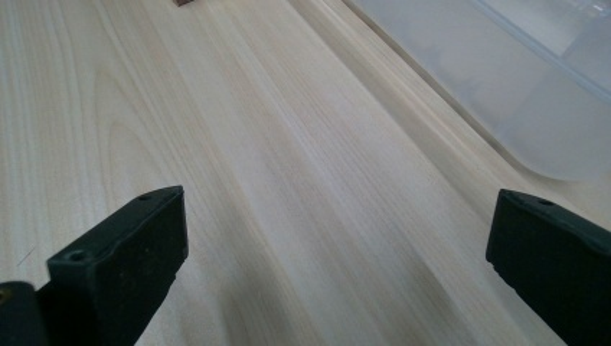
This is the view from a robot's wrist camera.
- So how far away from us is the wall at (505, 87) in this picture?
A: 126 millimetres
B: 76 millimetres
- A
- What's the straight distance from the spot at (454, 118) over to the wall at (505, 87)?
A: 53 millimetres
B: 30 millimetres
- B
- Between the spot at (62, 111) and the spot at (317, 182), which is further from where the shot was taken?
A: the spot at (317, 182)
B: the spot at (62, 111)
- B
- Depth of the spot at (454, 118) from the viewer?
A: 250 millimetres
B: 154 millimetres
- B
- Which of the spot at (222, 304) and the spot at (480, 162) is the camera farther from?
A: the spot at (480, 162)
B: the spot at (222, 304)
- A
- For this image, determine the depth of the spot at (581, 23).
A: 411 millimetres
B: 187 millimetres
C: 608 millimetres
D: 277 millimetres
- B
- Check: the spot at (483, 91) nearer than 100 millimetres to camera?
A: Yes
B: No
- B
